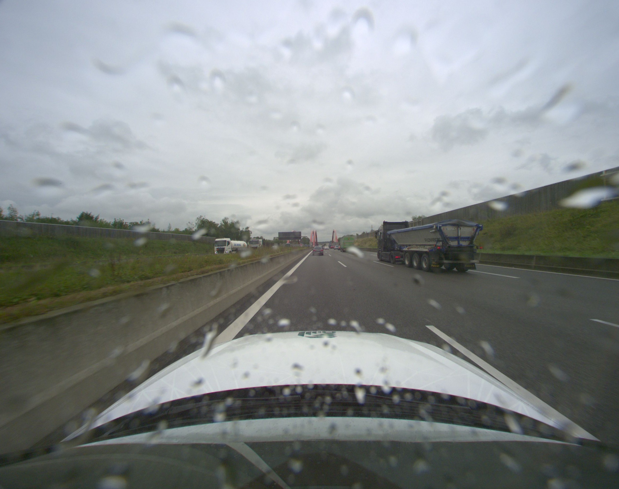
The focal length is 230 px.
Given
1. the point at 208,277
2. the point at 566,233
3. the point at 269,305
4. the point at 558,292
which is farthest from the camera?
the point at 566,233

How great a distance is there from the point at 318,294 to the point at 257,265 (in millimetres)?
3189

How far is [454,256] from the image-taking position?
1182 cm

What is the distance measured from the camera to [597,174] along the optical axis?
61.7ft

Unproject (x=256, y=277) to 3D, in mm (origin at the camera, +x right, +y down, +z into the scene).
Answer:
(-2192, 1306, 8848)

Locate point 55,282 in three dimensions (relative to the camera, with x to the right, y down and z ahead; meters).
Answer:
(-4.31, 0.64, 3.85)

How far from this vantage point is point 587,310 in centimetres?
534

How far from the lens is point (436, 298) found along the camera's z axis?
653 cm

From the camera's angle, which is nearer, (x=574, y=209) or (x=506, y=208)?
(x=574, y=209)

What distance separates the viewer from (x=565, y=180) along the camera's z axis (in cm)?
2123

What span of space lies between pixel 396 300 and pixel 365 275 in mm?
5412

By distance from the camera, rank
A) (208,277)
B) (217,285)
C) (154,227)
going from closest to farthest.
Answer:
(208,277)
(217,285)
(154,227)

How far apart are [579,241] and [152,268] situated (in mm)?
24277

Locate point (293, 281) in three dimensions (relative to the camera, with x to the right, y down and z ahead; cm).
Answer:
(-86, 163, 985)

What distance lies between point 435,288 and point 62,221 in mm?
44001

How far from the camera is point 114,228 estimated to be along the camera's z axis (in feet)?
127

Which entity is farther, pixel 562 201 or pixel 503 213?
pixel 503 213

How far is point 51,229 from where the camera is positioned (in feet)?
91.8

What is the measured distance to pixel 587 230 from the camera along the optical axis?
53.0 feet

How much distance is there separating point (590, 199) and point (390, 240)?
16.4 m

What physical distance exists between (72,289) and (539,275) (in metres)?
17.3

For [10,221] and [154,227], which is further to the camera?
[154,227]

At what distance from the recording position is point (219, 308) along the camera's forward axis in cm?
512
